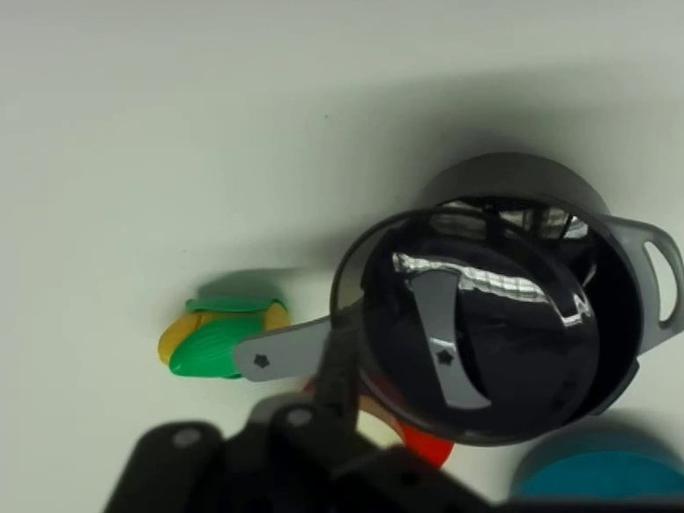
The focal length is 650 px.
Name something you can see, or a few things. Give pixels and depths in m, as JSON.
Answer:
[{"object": "lid", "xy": [534, 337], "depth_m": 0.246}, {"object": "black pot", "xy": [510, 179], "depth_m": 0.261}, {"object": "teal pan", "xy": [607, 476], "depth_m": 0.341}]

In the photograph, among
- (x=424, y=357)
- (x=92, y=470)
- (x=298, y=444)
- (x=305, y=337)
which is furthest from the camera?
(x=92, y=470)

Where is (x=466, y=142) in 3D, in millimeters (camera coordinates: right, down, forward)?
(63, -57, 322)

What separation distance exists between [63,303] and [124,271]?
0.048 m

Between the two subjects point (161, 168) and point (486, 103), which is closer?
point (486, 103)

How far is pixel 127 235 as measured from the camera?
1.246 ft

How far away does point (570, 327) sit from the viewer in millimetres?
242

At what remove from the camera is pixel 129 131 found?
356mm

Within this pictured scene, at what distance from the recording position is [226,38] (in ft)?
1.077

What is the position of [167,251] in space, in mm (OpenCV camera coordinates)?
(-98, -3, 379)

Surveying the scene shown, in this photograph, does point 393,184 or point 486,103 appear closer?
point 486,103

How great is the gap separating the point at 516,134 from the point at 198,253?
0.187 m

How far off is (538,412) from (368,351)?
0.252 ft

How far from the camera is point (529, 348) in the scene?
0.817 ft

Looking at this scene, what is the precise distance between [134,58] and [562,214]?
0.758 ft

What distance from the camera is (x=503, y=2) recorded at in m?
0.296

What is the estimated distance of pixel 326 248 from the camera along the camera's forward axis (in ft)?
1.175

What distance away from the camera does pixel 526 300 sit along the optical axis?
0.794ft
